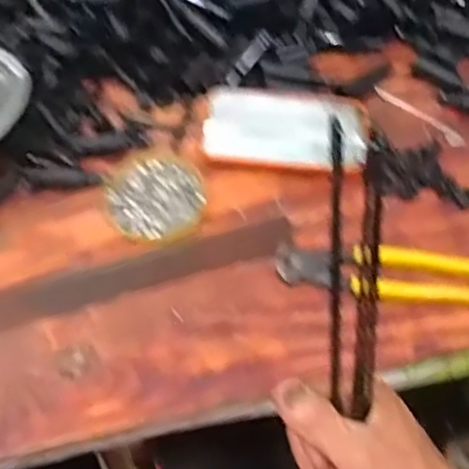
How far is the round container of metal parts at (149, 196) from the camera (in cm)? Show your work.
Edge pixels: (104, 195), (206, 195)
Physical size ≈ 8.7 cm
Size in pixels = 206 − 104 = 102 px
Focal length ≈ 650 px
Distance from the camera = focal length × physical size ÷ size in pixels = 650 × 8.7 ÷ 102 = 55.4 cm
